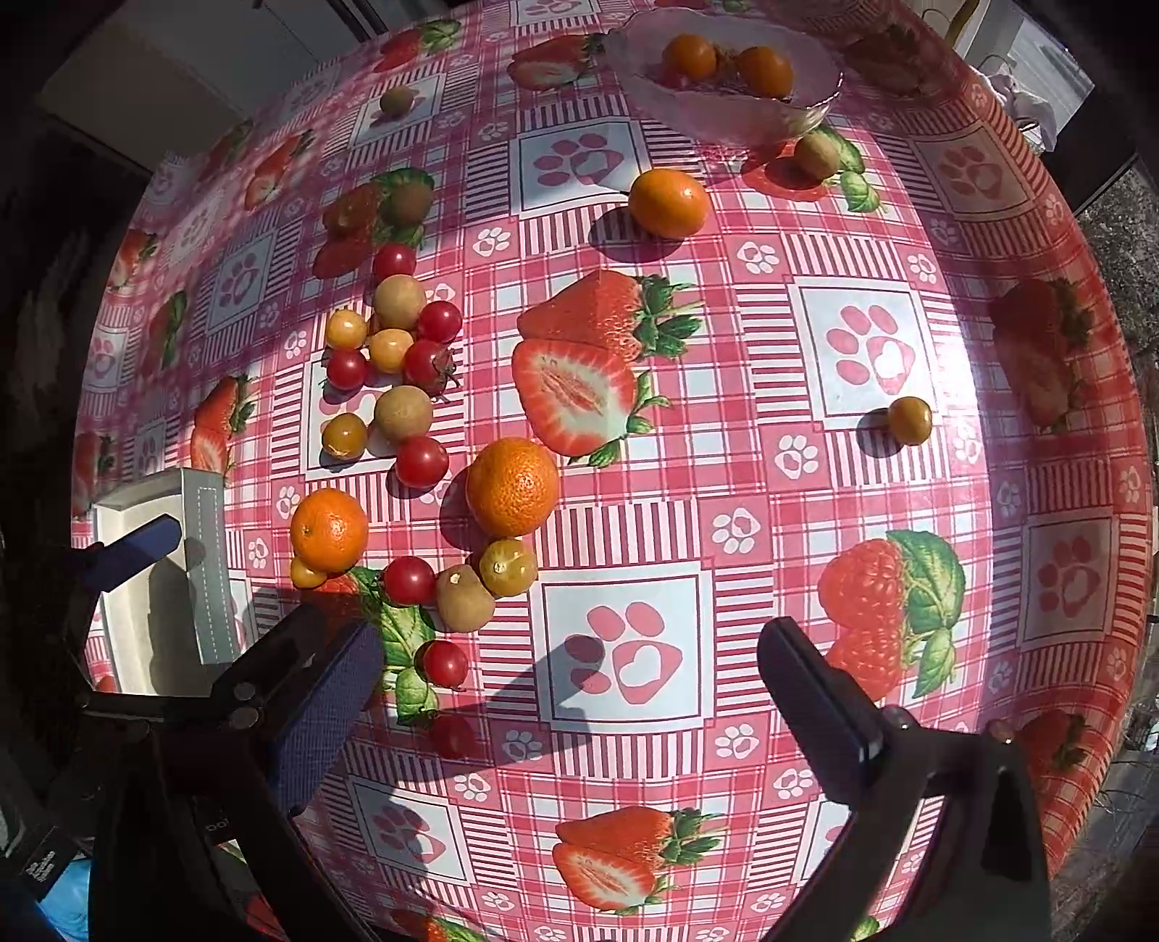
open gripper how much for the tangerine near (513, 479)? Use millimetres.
35
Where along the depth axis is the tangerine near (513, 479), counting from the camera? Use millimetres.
158
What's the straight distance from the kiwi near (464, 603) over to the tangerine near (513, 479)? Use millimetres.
54
